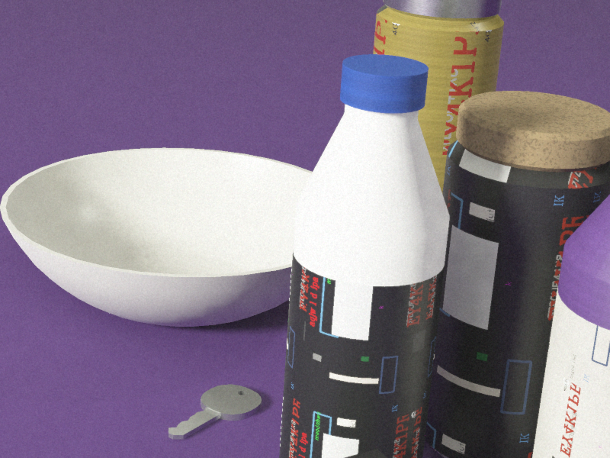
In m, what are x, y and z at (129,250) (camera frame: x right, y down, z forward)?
(-0.099, 0.012, 0.720)

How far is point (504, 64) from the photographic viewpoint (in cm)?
120.6

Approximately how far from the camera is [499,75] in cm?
116.7

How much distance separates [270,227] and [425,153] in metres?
0.285

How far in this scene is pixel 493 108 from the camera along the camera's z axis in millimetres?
507

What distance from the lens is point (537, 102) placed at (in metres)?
0.518

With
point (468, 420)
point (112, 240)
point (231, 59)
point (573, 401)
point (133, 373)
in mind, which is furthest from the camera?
point (231, 59)

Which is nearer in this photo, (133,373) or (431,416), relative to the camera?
(431,416)

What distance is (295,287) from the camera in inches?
18.41

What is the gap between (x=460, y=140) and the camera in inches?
19.85

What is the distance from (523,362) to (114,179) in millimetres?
312

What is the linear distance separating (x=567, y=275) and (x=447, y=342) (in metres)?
0.081

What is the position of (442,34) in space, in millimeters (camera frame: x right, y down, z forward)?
(78, -110, 725)

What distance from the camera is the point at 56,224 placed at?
698 mm

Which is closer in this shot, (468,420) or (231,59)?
(468,420)

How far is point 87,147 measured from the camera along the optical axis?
0.900 m

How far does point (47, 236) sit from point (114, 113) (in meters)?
0.310

